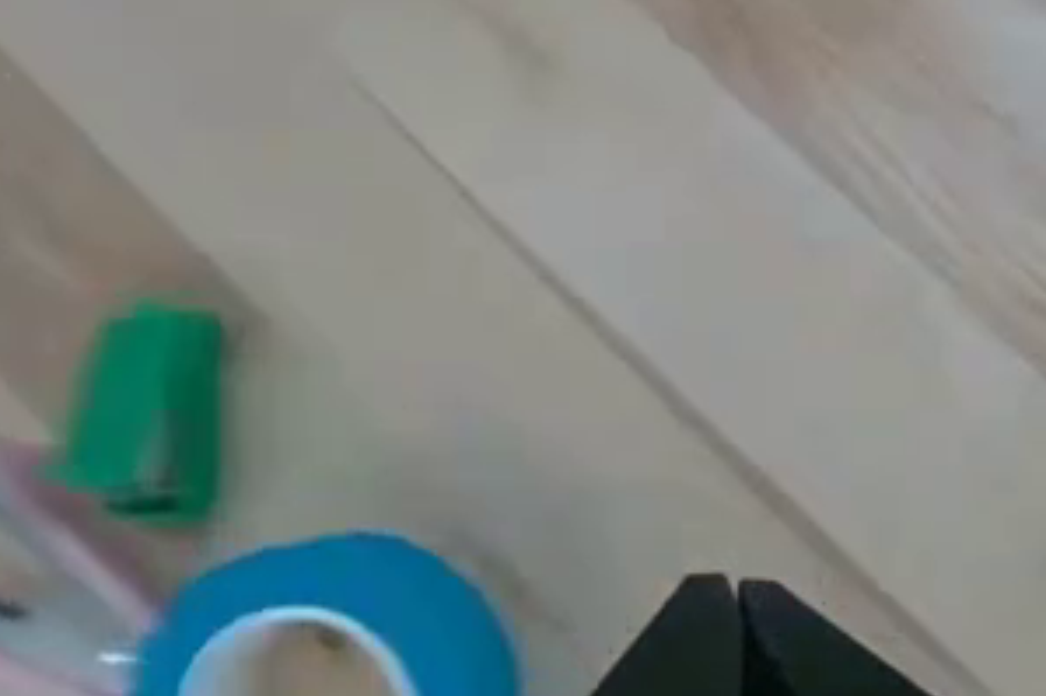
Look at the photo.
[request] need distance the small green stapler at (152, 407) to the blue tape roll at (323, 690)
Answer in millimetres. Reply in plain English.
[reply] As the crow flies, the small green stapler to the blue tape roll is 59 millimetres.
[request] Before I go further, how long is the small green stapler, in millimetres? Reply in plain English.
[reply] The longest visible dimension of the small green stapler is 38 millimetres.
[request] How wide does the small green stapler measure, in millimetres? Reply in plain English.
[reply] To fit around the small green stapler, the fingers should spread 25 millimetres.
